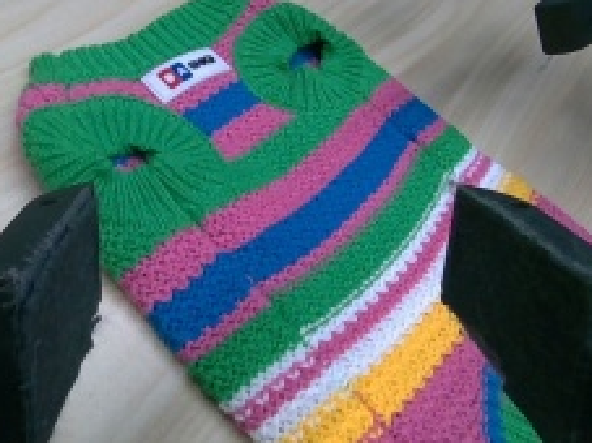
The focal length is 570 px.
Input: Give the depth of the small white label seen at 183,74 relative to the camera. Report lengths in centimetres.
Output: About 21.2 centimetres
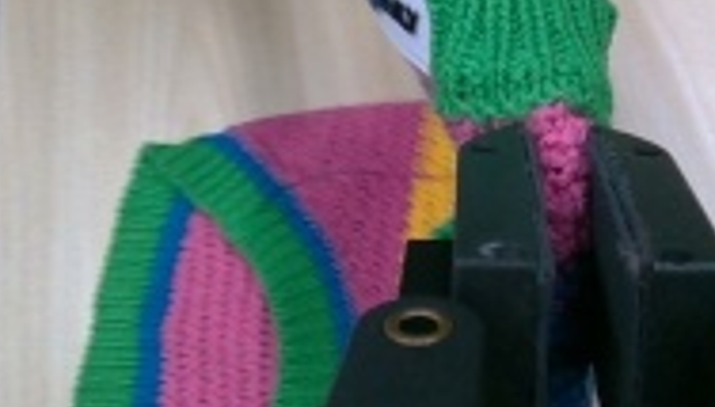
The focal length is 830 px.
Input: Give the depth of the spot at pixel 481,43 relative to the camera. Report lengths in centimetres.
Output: About 11.4 centimetres
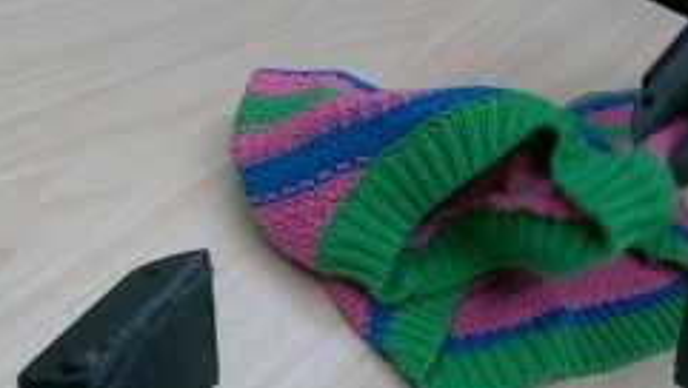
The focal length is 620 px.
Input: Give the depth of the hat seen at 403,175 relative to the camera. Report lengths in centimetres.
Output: About 18.3 centimetres
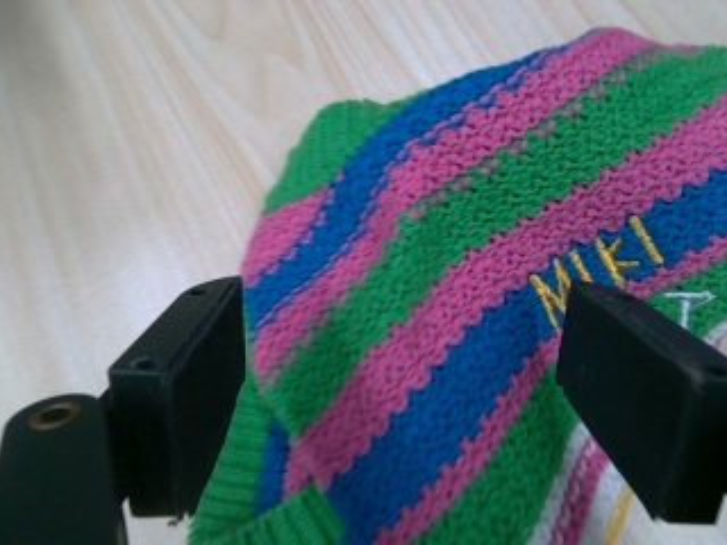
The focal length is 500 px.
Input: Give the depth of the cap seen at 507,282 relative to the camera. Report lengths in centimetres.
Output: About 11.4 centimetres
